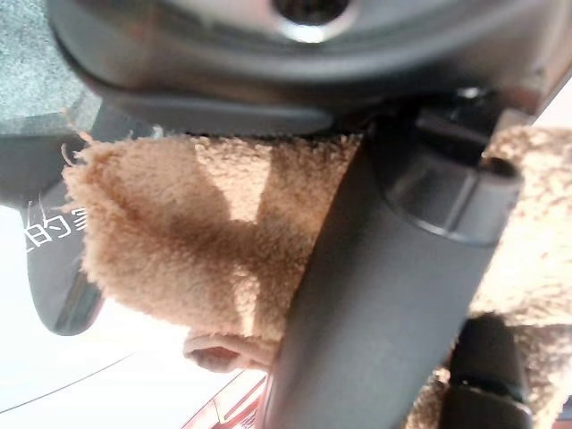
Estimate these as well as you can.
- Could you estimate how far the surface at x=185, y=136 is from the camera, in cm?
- The depth is 7.3 centimetres.
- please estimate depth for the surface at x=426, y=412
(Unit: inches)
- 3.1 inches or so.
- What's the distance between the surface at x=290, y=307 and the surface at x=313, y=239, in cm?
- Around 1.9 centimetres.
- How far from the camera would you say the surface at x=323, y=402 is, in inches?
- The depth is 2.5 inches.
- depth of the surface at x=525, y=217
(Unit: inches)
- That's 2.6 inches.
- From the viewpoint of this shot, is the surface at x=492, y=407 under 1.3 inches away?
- nope
